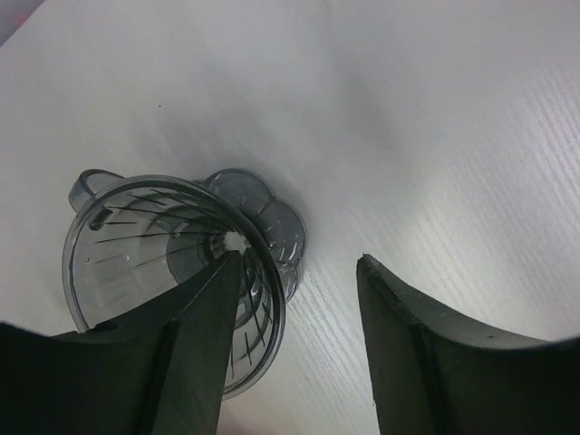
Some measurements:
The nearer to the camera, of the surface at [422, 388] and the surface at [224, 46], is the surface at [422, 388].
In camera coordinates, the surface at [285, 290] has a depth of 22.0 cm.
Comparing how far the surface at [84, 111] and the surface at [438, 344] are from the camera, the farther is the surface at [84, 111].
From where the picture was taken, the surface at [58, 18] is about 21.6 cm away.
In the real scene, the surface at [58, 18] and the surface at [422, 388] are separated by 27.5 cm, point to point.
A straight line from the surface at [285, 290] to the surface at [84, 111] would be 17.4 cm long.
